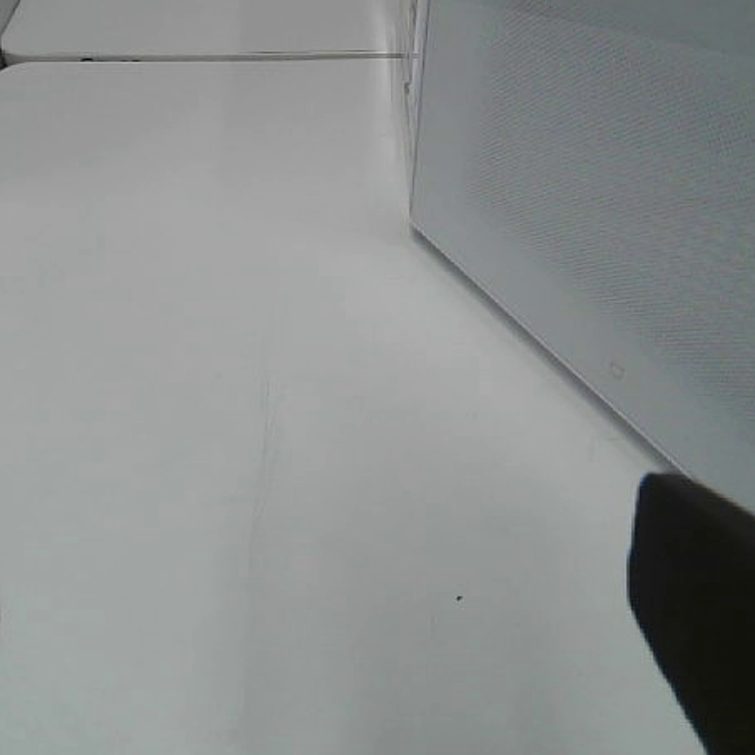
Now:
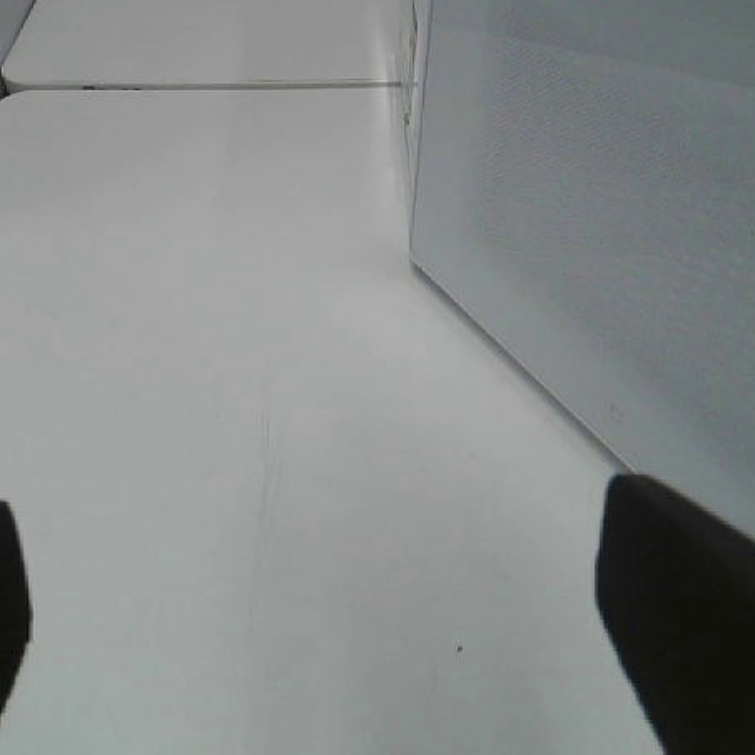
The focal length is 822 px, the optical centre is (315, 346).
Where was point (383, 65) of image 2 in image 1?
[383, 37]
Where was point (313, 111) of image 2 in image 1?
[314, 83]
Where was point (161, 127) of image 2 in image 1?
[161, 99]
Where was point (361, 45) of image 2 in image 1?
[364, 18]
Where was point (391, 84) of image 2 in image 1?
[392, 55]
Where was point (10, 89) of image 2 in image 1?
[8, 61]
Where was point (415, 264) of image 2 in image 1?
[415, 229]
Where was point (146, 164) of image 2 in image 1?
[145, 136]
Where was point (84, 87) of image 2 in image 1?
[83, 59]
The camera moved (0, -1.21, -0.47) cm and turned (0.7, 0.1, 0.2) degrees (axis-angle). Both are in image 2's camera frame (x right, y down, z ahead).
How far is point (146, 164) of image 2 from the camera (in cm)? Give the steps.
Match in image 1: (145, 136)
Lens distortion: small
Corrected for the turn = (145, 136) rotated by (-0.7, -0.1, -0.2) degrees = (143, 147)
Disparity in y = 147 − 164 = -17 px
Pixels from centre = 147 − 346 = -199 px
Depth = (focal length × move down − pixels from centre × move ahead) ÷ disparity = (822 × (-1.21) − (-199) × (-0.47)) ÷ (-17) = (-994.62 − 93.53) ÷ (-17) = -1088.15 ÷ (-17) = 64.0 cm
